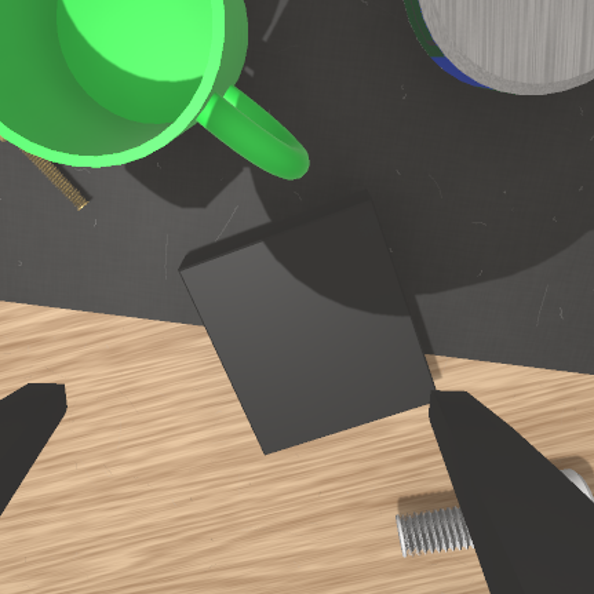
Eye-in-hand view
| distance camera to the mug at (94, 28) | 223 millimeters |
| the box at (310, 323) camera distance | 250 millimeters |
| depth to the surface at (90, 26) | 223 millimeters |
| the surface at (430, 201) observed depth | 252 millimeters |
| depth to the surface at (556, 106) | 238 millimeters |
